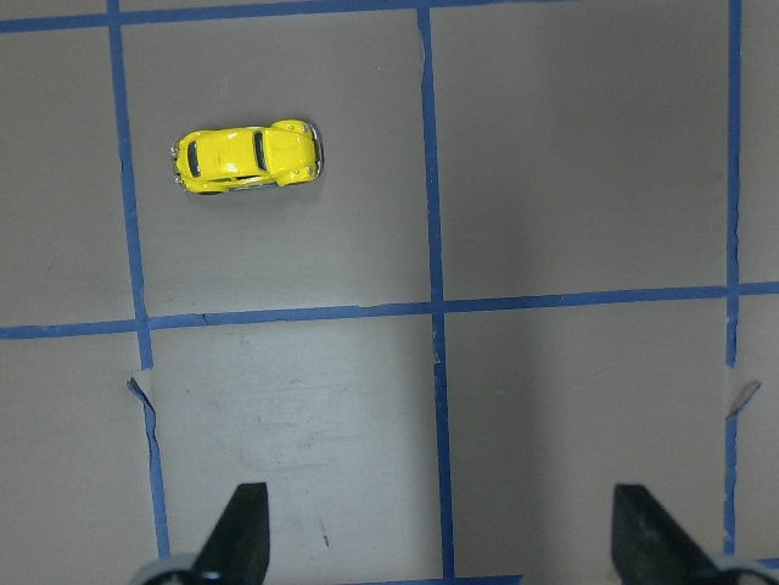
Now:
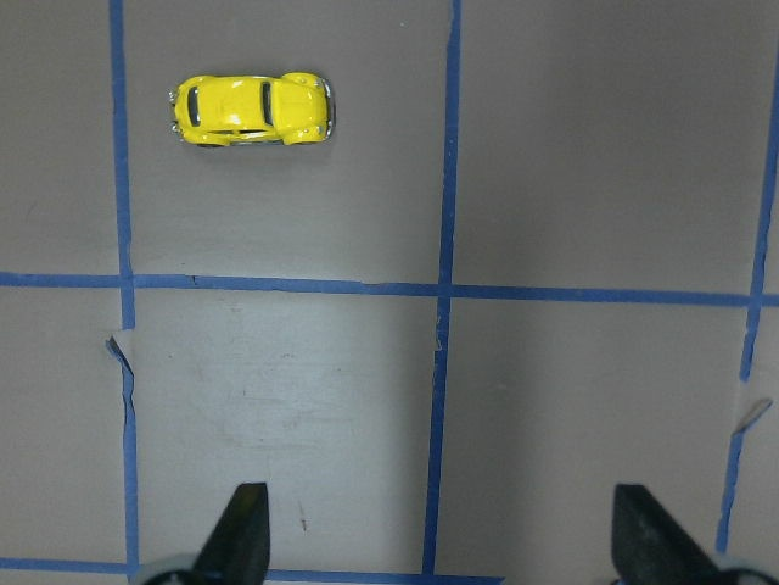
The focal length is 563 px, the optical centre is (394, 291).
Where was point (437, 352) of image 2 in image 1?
[436, 365]
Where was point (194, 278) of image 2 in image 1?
[204, 316]
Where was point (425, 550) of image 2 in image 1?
[443, 556]
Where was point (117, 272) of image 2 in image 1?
[133, 317]
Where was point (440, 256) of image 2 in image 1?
[430, 275]
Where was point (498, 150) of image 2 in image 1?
[475, 173]
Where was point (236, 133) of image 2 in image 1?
[234, 180]
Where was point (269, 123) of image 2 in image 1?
[263, 168]
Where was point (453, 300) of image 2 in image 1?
[446, 315]
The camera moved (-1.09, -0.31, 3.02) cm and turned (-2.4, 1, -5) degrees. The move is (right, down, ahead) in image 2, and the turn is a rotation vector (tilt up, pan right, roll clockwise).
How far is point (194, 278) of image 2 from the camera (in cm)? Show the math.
Match in image 1: (204, 316)
Lens distortion: small
With the camera's turn undone = (204, 316) rotated by (2.4, -1, 5) degrees = (193, 275)
Disparity in y = 275 − 278 = -3 px, too small to triangulate
Depth by eye ≈ 43.1 cm
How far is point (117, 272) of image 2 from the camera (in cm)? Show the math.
Match in image 1: (133, 317)
Lens distortion: small
With the camera's turn undone = (133, 317) rotated by (2.4, -1, 5) degrees = (121, 270)
Disparity in x = 121 − 117 = 4 px, too small to triangulate
Depth by eye ≈ 43.0 cm
